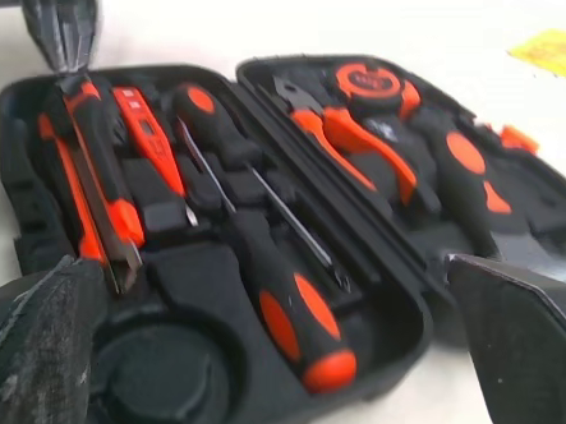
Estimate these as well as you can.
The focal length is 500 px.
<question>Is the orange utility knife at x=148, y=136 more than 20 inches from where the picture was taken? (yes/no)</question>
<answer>No.</answer>
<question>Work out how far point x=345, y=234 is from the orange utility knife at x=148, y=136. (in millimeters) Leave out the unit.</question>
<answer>119</answer>
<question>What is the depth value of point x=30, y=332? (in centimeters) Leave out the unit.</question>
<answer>6.2</answer>
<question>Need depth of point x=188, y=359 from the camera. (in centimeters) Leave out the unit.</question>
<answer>17.8</answer>
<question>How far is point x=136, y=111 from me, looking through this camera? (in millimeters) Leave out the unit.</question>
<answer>282</answer>
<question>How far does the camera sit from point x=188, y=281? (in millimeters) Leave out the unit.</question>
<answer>200</answer>
